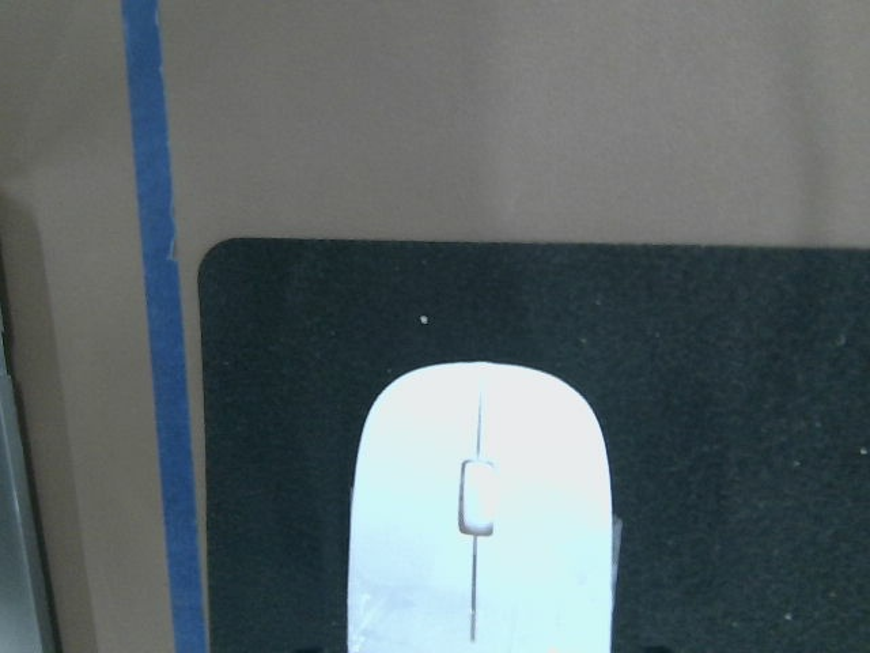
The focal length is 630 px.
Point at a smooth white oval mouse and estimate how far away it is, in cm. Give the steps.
Location: (481, 527)
Opposite edges: (352, 508), (611, 508)
Apparent size = 611 − 352 = 259 px
Real size ≈ 5.5 cm
Depth = focal length × real size ÷ apparent size = 630 × 5.5 ÷ 259 = 13.4 cm
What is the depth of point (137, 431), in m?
0.173
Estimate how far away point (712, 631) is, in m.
0.153
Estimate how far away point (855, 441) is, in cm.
14.2
